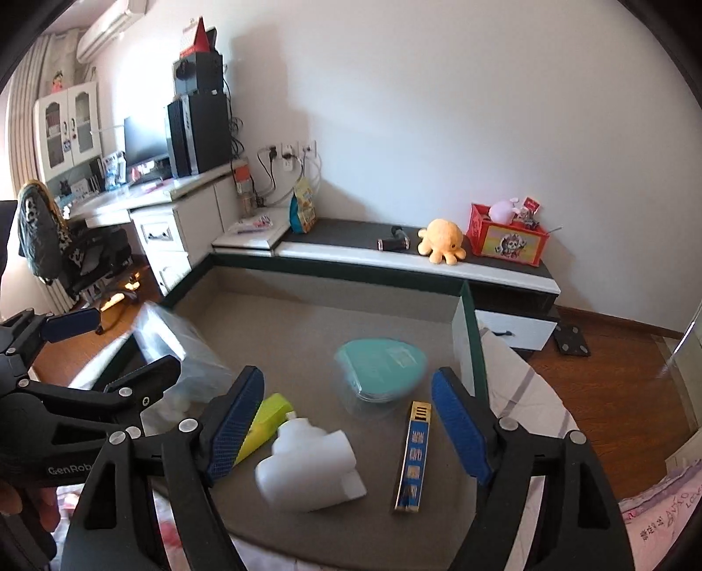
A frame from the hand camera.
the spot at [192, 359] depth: 14.8 centimetres
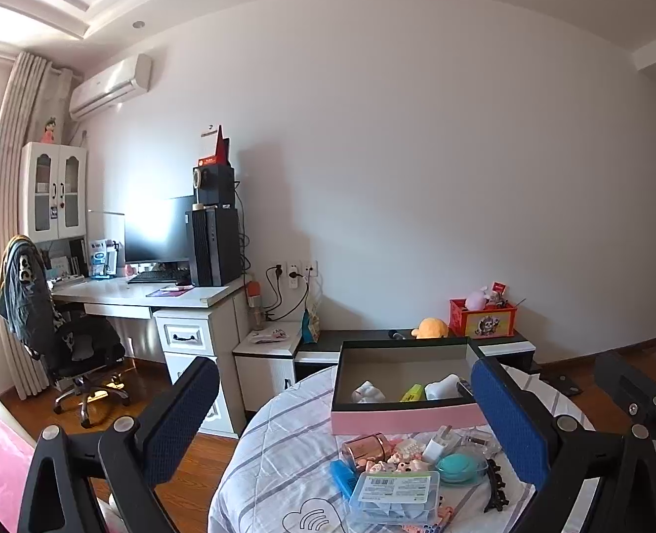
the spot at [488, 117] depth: 142.8 centimetres
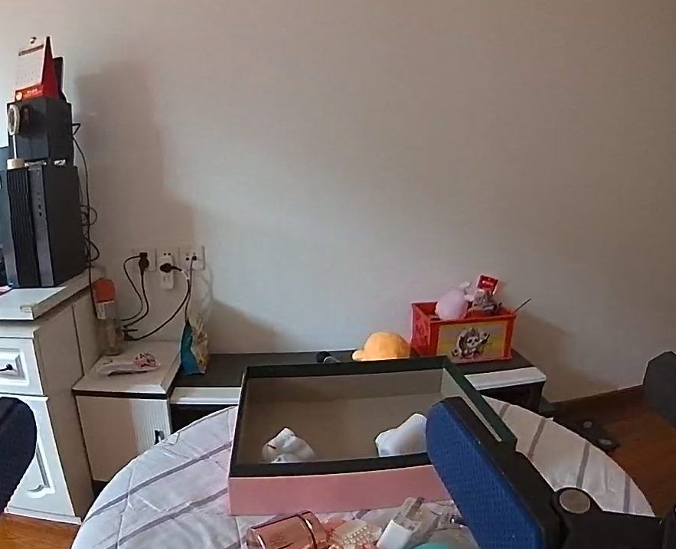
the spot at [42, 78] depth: 113.9 centimetres
